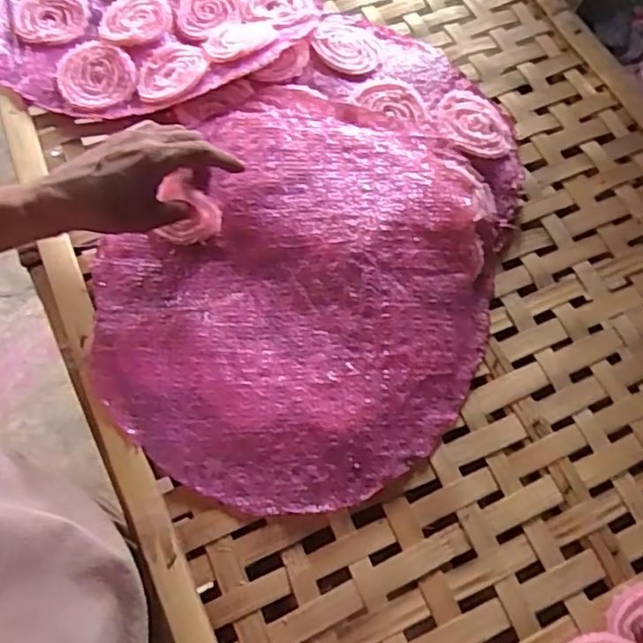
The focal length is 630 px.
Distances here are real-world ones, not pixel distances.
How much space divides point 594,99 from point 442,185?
21.9 centimetres

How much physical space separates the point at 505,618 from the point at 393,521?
0.336ft

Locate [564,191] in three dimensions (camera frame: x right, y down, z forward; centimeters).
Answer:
(23.4, -12.5, 60.6)

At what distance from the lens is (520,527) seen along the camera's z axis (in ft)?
1.573

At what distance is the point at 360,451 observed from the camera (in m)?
0.484

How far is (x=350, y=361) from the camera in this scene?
507mm

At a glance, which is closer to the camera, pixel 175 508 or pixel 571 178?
pixel 175 508

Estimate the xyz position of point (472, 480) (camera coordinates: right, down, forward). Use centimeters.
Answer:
(11.7, 12.4, 49.2)

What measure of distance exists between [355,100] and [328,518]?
1.240 ft

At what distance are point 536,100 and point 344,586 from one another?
1.650 ft

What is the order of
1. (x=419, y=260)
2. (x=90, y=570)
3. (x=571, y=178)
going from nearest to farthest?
(x=90, y=570) < (x=419, y=260) < (x=571, y=178)

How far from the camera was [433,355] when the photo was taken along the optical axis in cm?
51.7

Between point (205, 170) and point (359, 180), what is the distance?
13.5 cm

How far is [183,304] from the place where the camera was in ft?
1.722

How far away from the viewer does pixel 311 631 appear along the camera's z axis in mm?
444

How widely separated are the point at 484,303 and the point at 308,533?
24.5 centimetres

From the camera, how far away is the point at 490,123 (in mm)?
608

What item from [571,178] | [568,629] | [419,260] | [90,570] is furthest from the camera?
[571,178]

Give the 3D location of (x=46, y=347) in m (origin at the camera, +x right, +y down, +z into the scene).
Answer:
(-0.604, 0.057, 1.385)

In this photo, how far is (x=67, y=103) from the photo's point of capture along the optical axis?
58.8cm

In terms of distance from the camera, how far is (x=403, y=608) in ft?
1.482

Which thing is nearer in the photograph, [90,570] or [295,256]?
[90,570]
